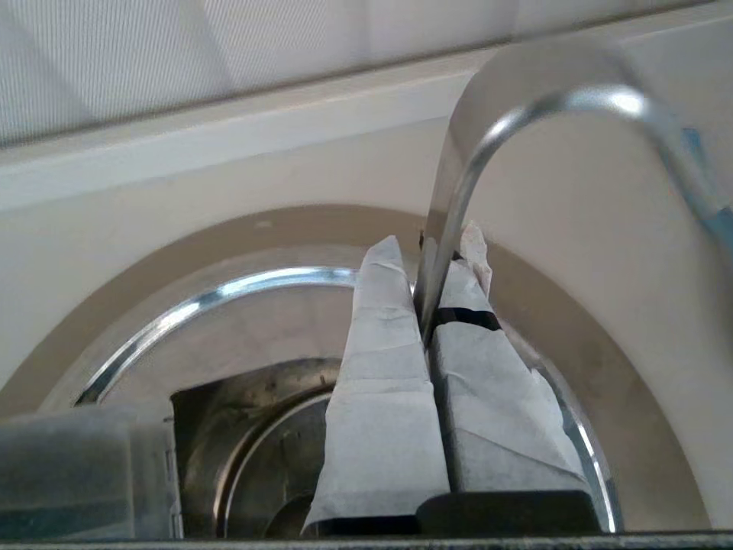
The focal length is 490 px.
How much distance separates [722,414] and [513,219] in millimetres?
128

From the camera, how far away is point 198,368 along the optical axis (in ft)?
0.717

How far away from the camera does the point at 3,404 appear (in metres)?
0.213

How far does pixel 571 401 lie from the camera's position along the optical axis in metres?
0.212

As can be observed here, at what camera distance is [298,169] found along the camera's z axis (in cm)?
26.8

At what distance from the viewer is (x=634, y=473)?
7.88 inches

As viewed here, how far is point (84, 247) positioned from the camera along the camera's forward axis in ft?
0.831

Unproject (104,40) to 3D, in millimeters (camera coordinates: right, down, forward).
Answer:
(-124, -111, 234)

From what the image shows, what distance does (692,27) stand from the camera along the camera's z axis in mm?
276

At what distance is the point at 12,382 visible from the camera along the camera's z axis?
0.217 metres

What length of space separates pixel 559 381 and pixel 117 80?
0.260 m

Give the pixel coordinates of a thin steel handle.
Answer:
[447,192]

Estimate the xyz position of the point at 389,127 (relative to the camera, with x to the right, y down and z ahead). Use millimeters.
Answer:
(13, -83, 278)

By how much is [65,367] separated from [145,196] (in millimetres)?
96

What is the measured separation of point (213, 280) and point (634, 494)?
20.4 cm
